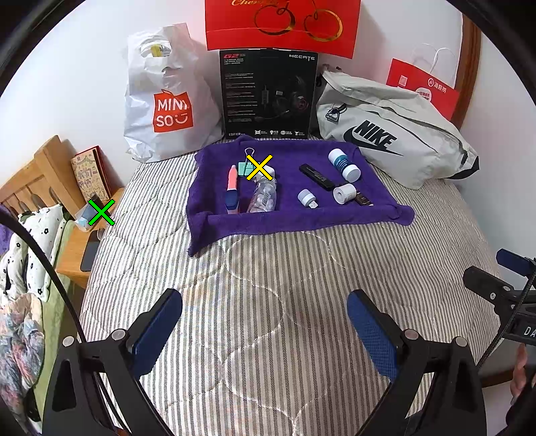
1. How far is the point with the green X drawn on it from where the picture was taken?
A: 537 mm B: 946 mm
A
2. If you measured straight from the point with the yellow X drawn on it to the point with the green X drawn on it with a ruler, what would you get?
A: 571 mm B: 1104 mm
A
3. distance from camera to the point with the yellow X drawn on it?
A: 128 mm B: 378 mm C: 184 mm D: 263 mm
B
